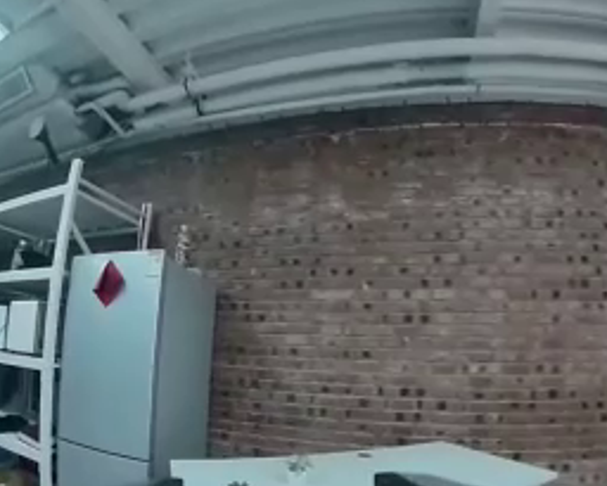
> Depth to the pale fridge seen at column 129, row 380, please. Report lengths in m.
1.19 metres
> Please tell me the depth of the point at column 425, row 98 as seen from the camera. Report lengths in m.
1.88 metres
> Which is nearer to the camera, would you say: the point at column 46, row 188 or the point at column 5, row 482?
the point at column 5, row 482
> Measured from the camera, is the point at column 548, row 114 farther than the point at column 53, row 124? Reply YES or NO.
NO
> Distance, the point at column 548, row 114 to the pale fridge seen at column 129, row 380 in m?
2.39 metres
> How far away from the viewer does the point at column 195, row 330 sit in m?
1.53 metres
